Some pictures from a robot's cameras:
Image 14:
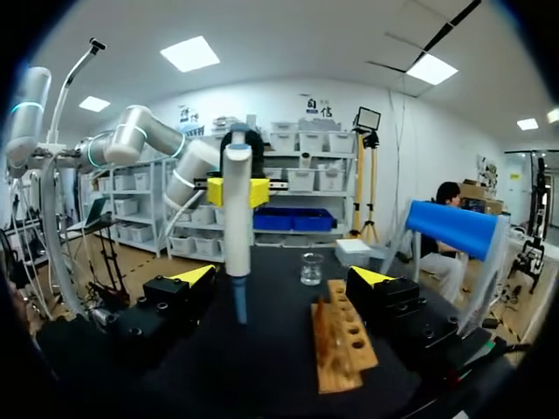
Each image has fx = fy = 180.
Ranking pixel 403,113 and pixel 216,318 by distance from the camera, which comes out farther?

Pixel 403,113

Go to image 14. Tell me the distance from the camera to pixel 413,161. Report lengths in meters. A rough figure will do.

About 2.3 m

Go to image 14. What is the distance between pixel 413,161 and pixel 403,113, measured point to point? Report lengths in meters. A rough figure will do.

About 0.8 m

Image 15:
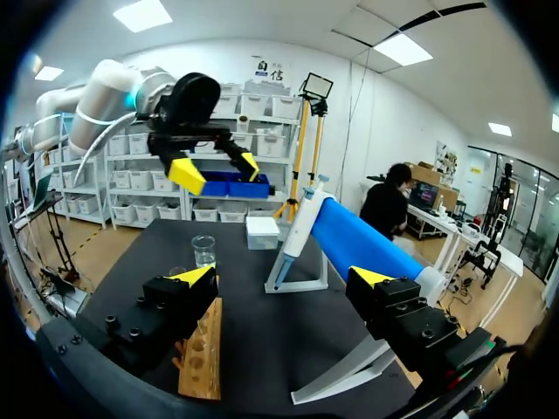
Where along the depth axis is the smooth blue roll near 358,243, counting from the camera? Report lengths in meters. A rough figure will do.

About 0.2 m

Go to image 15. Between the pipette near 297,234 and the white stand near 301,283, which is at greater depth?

The white stand

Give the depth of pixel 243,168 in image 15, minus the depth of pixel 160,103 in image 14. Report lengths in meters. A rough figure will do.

-2.2 m

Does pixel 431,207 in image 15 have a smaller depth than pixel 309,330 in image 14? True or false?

False

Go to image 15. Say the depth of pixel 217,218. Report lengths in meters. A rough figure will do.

About 2.0 m

